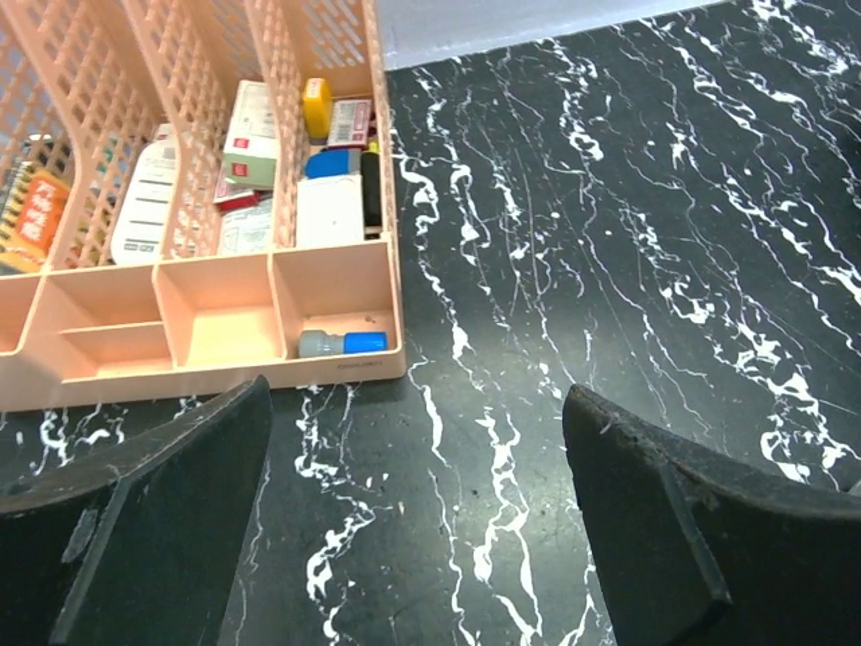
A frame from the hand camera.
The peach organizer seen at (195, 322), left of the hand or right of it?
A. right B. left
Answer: B
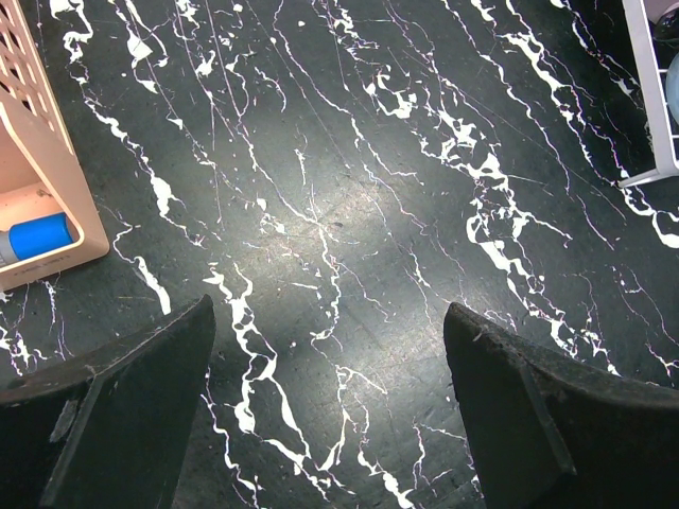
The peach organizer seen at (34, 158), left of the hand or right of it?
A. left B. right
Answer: A
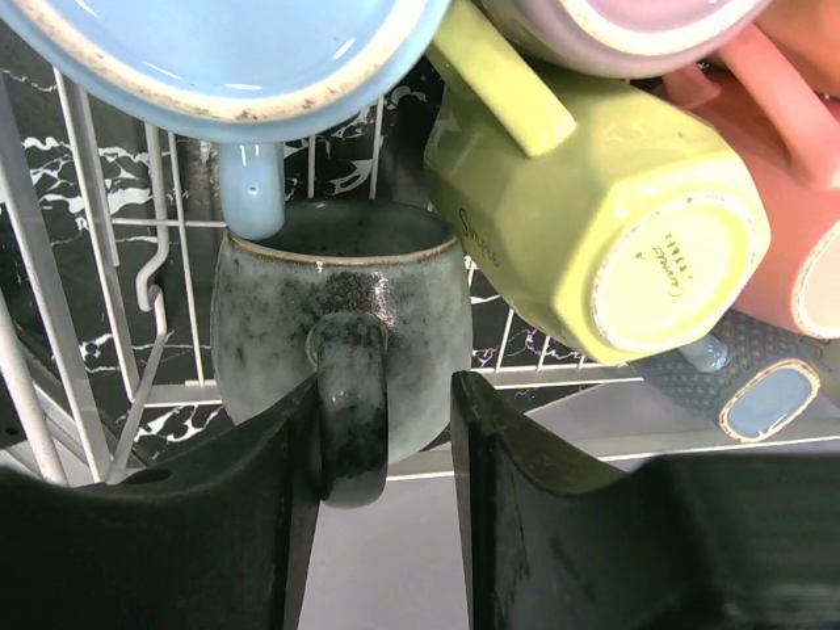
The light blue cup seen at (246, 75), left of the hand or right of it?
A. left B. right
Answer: A
